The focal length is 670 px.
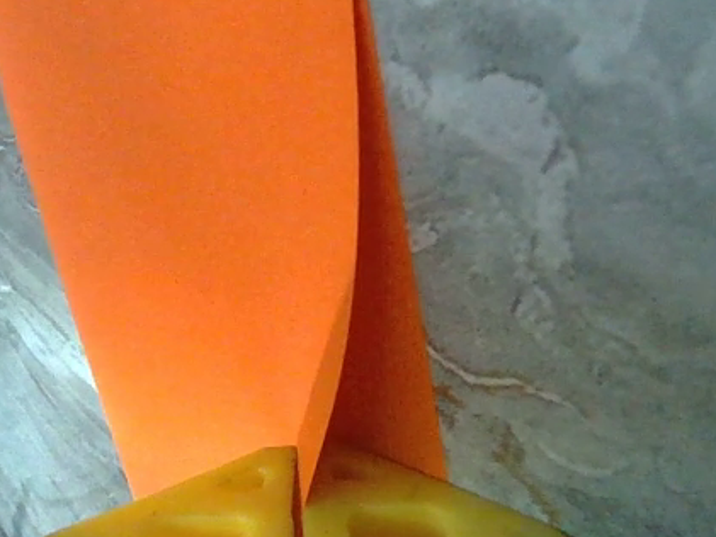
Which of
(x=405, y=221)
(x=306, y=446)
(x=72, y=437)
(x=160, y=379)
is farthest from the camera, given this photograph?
(x=72, y=437)

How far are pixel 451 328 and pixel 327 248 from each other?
17mm

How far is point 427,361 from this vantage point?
0.241 ft

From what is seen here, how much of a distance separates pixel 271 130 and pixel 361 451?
1.68 inches

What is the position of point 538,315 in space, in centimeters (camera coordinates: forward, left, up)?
(6.1, -1.6, -0.4)

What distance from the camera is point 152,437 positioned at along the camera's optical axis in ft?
0.452

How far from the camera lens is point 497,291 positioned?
0.063 m

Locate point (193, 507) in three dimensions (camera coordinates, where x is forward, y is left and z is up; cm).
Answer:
(7.2, 1.8, -2.6)

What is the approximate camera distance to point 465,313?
6.7 cm

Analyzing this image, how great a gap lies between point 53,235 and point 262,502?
0.092 metres

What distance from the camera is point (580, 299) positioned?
2.26 inches

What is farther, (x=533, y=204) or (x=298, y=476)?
(x=298, y=476)

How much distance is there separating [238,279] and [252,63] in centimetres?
3.1

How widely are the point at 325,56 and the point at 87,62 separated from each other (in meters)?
0.054

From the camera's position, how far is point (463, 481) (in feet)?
0.252

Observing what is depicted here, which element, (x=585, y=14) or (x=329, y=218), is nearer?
(x=585, y=14)

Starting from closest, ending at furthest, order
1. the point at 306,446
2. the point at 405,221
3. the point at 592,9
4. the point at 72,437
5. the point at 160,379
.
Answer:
1. the point at 592,9
2. the point at 405,221
3. the point at 306,446
4. the point at 160,379
5. the point at 72,437

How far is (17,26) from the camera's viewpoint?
0.116 metres

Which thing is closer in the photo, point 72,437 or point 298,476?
point 298,476

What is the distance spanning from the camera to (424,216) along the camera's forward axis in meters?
0.066

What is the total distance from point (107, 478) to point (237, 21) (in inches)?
6.09

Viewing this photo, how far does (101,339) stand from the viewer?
13.9 centimetres

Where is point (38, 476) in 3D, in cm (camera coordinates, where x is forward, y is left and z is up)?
(26.6, 13.1, -8.6)
